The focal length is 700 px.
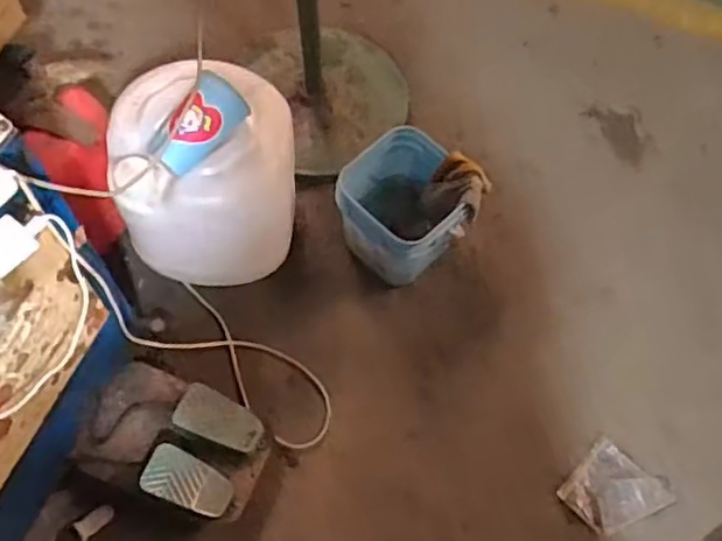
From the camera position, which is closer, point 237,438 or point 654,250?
point 237,438

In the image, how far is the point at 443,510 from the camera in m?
1.216

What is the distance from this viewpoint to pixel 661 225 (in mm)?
1496

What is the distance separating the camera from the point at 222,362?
4.176 feet

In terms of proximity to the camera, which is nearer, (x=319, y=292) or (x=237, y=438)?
(x=237, y=438)

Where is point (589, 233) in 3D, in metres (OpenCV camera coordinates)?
(0.526, -0.085, 1.608)

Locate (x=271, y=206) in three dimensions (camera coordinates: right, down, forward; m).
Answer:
(-0.149, -0.106, 1.161)

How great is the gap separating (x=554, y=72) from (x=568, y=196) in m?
0.284

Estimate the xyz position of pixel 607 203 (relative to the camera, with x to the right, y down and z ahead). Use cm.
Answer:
(55.5, -15.1, 157.5)

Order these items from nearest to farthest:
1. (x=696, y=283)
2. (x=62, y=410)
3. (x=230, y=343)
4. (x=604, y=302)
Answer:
1. (x=62, y=410)
2. (x=230, y=343)
3. (x=696, y=283)
4. (x=604, y=302)

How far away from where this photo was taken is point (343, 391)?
128.4cm

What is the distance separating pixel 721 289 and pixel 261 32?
1.144 m

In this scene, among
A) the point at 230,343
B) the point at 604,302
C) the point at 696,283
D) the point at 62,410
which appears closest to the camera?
the point at 62,410

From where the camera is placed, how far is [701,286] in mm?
1438

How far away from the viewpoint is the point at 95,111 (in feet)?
3.755

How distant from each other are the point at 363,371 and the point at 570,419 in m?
0.388

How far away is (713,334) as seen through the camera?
1.427 metres

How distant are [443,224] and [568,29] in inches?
25.49

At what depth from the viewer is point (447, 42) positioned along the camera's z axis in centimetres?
172.9

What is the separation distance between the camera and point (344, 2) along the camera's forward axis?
1.750 meters

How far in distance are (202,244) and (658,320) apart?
0.979m

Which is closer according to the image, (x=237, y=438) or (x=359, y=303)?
(x=237, y=438)

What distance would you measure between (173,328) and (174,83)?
45.5cm
